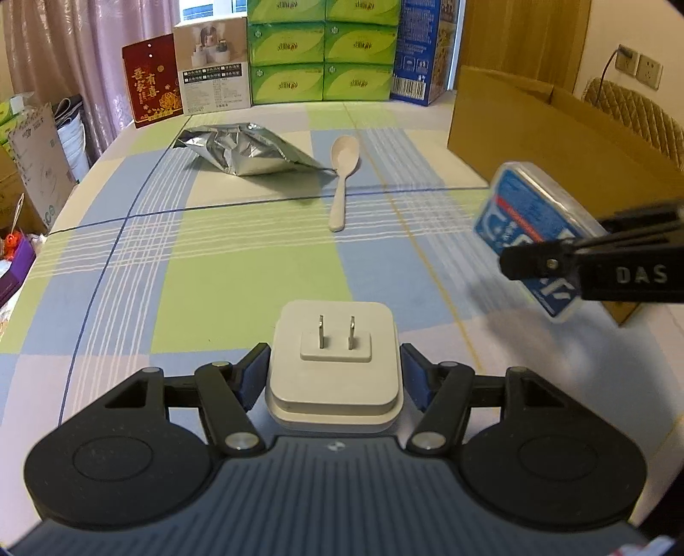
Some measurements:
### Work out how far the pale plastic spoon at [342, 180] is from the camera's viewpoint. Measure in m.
~0.339 metres

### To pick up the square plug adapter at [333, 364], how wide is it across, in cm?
~5.5 centimetres

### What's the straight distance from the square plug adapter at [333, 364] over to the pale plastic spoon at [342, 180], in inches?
~9.9 inches

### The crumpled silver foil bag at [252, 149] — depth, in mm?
~311 millimetres

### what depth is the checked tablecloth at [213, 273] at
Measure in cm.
~24.6 centimetres

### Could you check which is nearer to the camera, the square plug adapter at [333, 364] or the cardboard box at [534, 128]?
the square plug adapter

